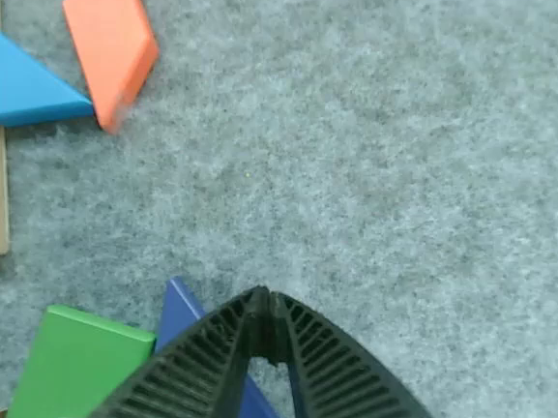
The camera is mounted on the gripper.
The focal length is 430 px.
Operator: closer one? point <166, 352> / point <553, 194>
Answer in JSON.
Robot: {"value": "point <166, 352>"}
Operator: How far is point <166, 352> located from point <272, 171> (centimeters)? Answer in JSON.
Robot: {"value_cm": 6.8}
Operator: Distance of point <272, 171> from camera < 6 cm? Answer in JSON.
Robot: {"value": false}
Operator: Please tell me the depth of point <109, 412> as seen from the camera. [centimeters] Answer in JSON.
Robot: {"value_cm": 8.1}
